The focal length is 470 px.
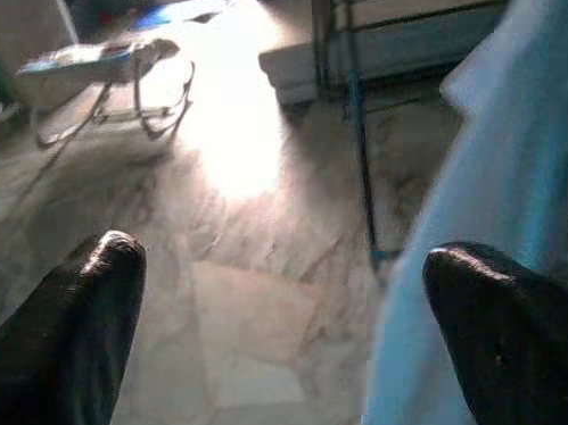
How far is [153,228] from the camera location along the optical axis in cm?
120.1

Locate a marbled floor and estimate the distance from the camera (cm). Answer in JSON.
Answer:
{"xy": [233, 334], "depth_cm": 90.4}

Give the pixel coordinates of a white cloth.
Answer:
(508,209)

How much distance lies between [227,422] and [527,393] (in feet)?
2.623

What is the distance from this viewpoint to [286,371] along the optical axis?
83.3 cm

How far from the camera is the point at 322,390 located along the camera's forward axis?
2.624ft

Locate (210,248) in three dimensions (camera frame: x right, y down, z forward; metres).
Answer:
(-0.179, 0.087, 1.107)

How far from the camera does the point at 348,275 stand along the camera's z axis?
0.973 meters

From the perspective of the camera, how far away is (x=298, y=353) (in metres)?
0.854

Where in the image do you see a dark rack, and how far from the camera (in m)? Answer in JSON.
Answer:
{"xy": [359, 131], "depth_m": 0.860}

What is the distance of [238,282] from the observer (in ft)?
3.303

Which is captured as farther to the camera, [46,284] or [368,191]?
[368,191]

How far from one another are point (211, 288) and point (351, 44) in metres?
0.565

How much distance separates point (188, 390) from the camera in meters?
0.828

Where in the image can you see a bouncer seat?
(115,67)

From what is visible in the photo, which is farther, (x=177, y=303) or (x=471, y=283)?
(x=177, y=303)

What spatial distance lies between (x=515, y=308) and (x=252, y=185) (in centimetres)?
121.9

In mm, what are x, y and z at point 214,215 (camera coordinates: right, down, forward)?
(-182, 8, 1204)

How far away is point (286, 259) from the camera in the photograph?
1.041 meters
